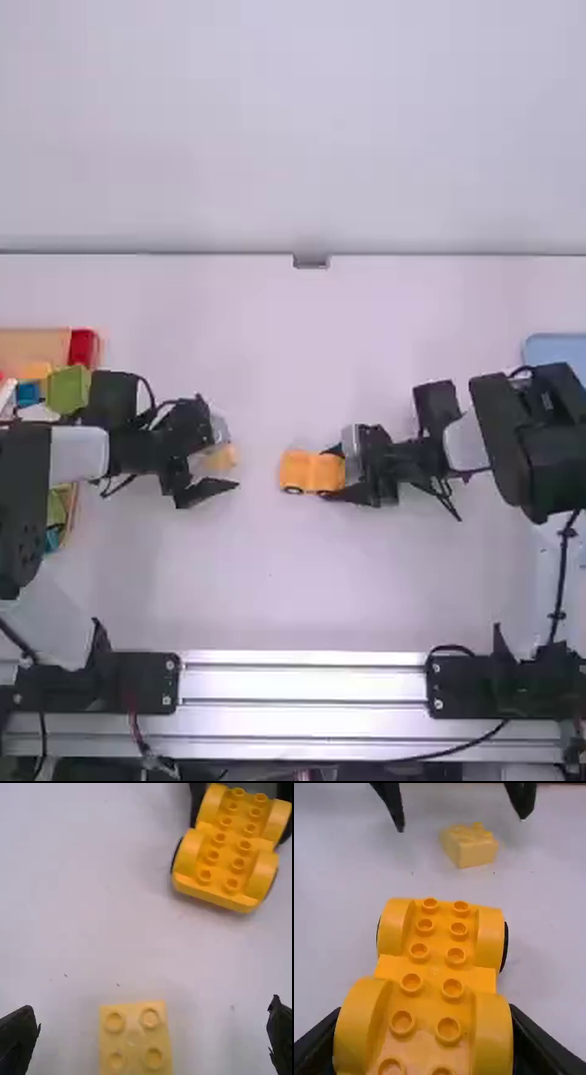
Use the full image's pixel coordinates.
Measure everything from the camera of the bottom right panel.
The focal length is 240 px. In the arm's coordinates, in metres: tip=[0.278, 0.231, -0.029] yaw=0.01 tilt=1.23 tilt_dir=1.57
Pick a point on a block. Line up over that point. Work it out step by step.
Block: at (470, 847)
Where the gripper would land: (426, 1019)
Error right in the image ≈ 0.034 m
Error up in the image ≈ 0.133 m
Image right, in the arm's axes = (cos(yaw), sin(yaw)) = (cos(0.01), sin(0.01)) = (1.000, 0.010)
Image up, in the arm's axes = (-sin(yaw), cos(yaw)) = (-0.010, 1.000)
Move = error right × image right + error up × image up = 0.034 × (1.000, 0.010) + 0.133 × (-0.010, 1.000) = (0.033, 0.133) m
New position = tip + move = (0.278, 0.231) + (0.033, 0.133) = (0.311, 0.364) m
Length of the move = √(0.033² + 0.133²) = 0.137 m
Lined up already (within 0.02 m)? 0.137 ≥ 0.02, so no
